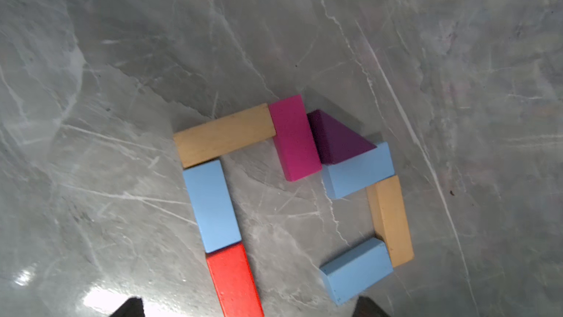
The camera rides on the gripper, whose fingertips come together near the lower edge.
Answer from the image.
Can you confirm the jaws are lined up with the wooden block @ (226, 135) to within 2 centimetres?
Options: No | Yes
No
to point at the purple wedge @ (336, 139) how must the gripper move in left right and up down
Options: 6 centimetres right / 2 centimetres down | 6 centimetres left / 2 centimetres up | 6 centimetres right / 2 centimetres up | 6 centimetres left / 2 centimetres down
6 centimetres right / 2 centimetres up
Which is closer to the end-of-arm tool, the red block @ (234, 285) or the loose light blue block @ (357, 270)?
Options: the loose light blue block | the red block
the red block
The wooden block @ (226, 135) — how far ahead of the fingertips along the approach axis?
Options: 11 centimetres | 22 centimetres | 6 centimetres | 42 centimetres
11 centimetres
